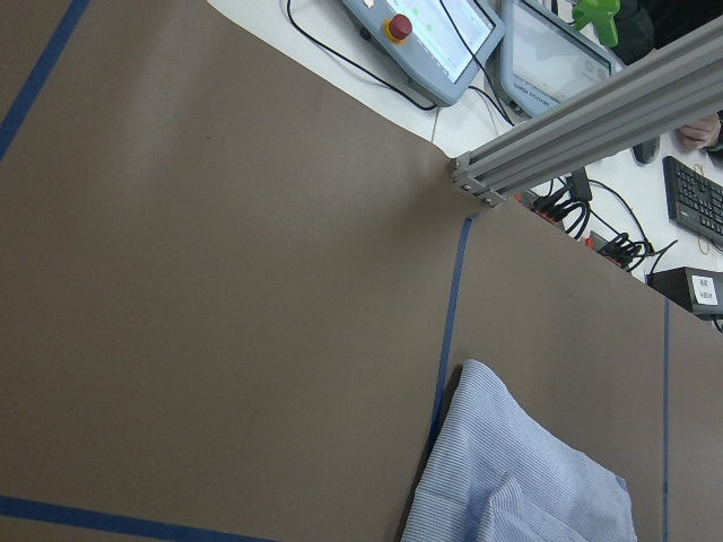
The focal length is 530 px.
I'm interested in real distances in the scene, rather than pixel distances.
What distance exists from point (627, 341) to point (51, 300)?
2.161ft

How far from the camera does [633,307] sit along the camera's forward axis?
2.358 ft

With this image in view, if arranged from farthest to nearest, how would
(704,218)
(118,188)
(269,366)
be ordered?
1. (704,218)
2. (269,366)
3. (118,188)

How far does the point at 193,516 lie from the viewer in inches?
14.11

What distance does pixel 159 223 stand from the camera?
38.8cm

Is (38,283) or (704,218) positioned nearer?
(38,283)

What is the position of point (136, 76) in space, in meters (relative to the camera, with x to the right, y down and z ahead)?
(-0.172, -0.151, 0.400)

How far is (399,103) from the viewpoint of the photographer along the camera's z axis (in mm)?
695

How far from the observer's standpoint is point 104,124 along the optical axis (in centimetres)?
38.0

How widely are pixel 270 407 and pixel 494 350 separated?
0.845 feet

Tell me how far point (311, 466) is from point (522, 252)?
0.348 meters

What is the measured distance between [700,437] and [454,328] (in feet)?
1.583

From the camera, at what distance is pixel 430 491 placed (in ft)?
1.510

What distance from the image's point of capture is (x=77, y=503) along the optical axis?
0.324 metres

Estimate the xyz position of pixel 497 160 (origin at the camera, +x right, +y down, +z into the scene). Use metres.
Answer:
(0.134, -0.112, 0.519)

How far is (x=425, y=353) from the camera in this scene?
501 millimetres

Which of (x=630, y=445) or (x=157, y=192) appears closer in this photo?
(x=157, y=192)

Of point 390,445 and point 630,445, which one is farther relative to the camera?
point 630,445

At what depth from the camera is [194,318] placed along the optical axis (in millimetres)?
388

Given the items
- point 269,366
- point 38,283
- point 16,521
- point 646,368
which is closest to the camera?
point 16,521

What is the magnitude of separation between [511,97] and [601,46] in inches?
13.99

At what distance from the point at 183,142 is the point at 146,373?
17.8 cm

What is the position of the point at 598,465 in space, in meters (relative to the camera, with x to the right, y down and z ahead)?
(0.267, 0.217, 0.593)
